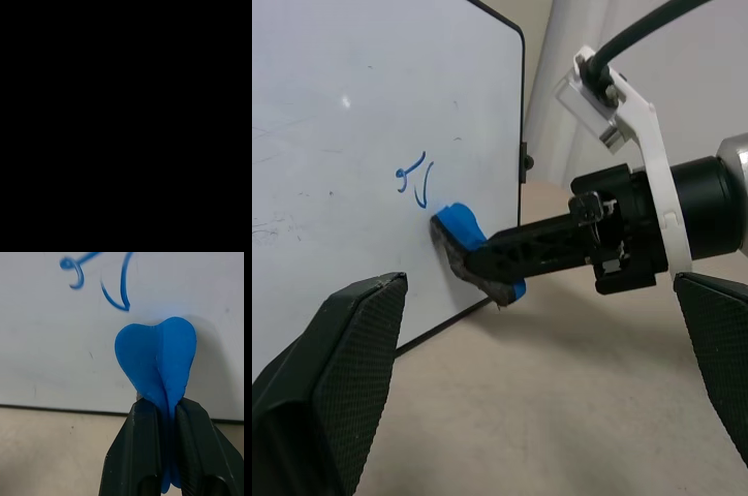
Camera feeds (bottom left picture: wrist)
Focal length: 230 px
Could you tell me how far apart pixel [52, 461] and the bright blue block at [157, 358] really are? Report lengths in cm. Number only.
10.8
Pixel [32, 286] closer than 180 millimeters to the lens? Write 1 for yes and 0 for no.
1
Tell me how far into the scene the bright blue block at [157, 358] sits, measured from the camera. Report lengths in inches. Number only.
3.7
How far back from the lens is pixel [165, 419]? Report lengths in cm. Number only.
8.4
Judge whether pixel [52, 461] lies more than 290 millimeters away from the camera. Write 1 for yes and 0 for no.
0
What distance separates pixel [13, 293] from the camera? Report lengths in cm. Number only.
10.5
